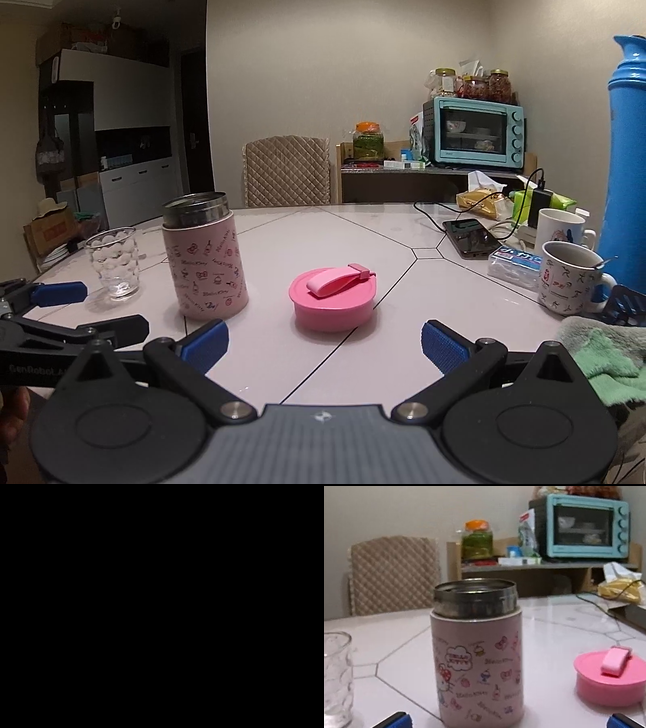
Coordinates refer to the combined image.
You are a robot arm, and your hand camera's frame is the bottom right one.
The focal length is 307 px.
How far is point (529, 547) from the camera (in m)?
1.372
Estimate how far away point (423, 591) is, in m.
1.332
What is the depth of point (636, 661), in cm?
33.8
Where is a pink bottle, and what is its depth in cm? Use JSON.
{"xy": [479, 666], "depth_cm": 25.0}
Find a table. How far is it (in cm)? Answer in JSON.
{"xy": [549, 633], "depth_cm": 54.7}
